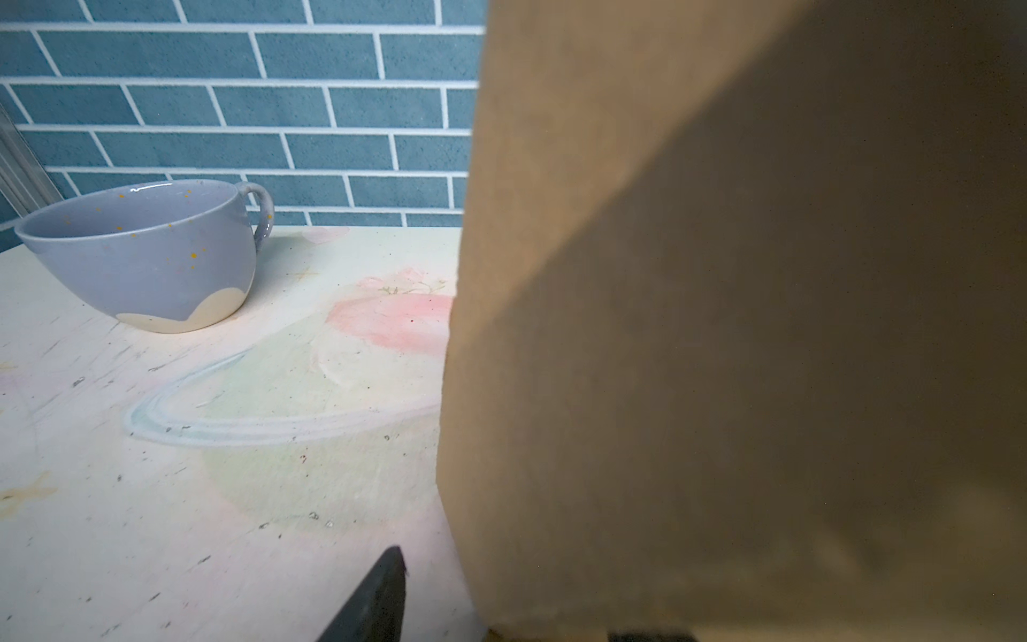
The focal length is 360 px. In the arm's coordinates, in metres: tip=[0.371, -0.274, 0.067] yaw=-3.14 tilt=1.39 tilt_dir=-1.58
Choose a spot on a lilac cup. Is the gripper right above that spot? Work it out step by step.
Lilac cup: pixel (145, 260)
Going straight down, the gripper lands at: (493, 622)
Error right in the image ≈ -0.221 m
Error up in the image ≈ 0.163 m
Image right, in the arm's axes = (cos(yaw), sin(yaw)) = (cos(-3.14), sin(-3.14)) = (-1.000, -0.002)
Image up, in the arm's axes = (-sin(yaw), cos(yaw)) = (0.002, -1.000)
Move = error right × image right + error up × image up = -0.221 × (-1.000, -0.002) + 0.163 × (0.002, -1.000) = (0.221, -0.163) m
Goal = tip + move = (0.371, -0.274) + (0.221, -0.163) = (0.592, -0.437) m
Length of the move = √(0.221² + (-0.163)²) = 0.275 m
Lined up (within 0.02 m)? 0.275 ≥ 0.02, so no
